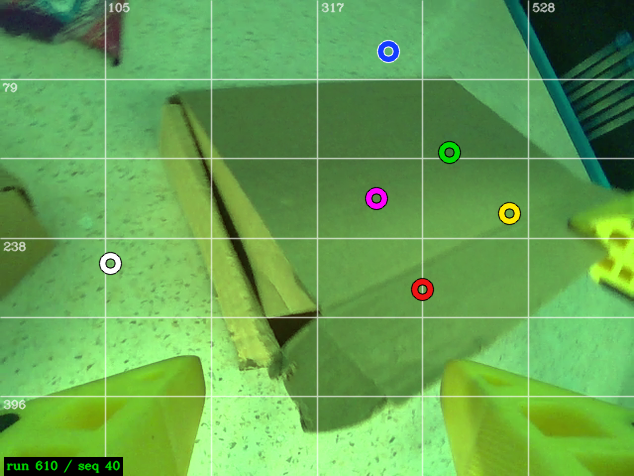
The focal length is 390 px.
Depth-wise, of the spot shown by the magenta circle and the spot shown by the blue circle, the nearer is the spot shown by the magenta circle.
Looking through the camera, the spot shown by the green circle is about 27.0 cm away.
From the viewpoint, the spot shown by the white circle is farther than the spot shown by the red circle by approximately 5.0 cm.
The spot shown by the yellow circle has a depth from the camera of 23.6 cm.
